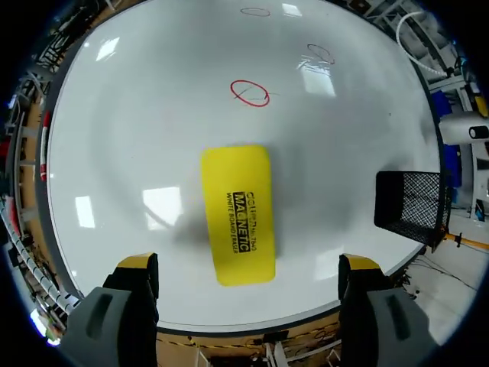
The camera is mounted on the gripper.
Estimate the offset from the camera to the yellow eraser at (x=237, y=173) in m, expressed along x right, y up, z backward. (-0.008, 0.009, -0.110)
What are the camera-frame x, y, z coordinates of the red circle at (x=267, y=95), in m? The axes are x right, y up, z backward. (0.018, 0.087, -0.135)
